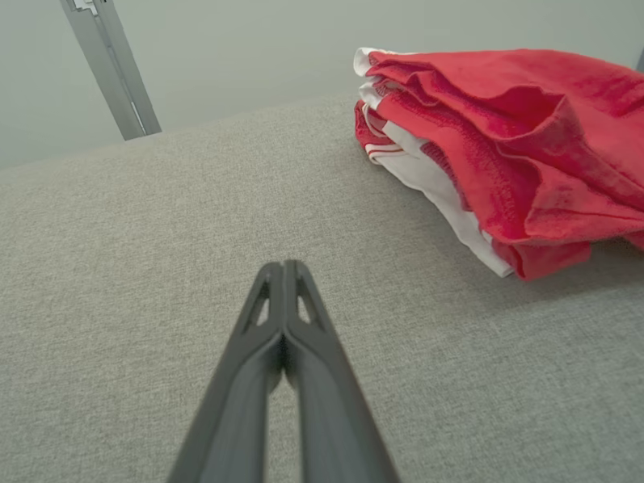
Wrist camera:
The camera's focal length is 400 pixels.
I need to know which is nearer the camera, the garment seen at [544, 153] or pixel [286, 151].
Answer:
The garment seen at [544, 153].
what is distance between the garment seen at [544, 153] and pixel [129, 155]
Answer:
It comes to 35.4 centimetres.
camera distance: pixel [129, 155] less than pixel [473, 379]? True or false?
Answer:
False
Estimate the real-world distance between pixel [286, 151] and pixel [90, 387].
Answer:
Looks like 22.8 centimetres.
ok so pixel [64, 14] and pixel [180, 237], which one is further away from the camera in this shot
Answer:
Pixel [64, 14] sits farther back.
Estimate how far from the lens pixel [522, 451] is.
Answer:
About 15.4 centimetres.
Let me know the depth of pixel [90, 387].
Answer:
Roughly 18.1 centimetres.
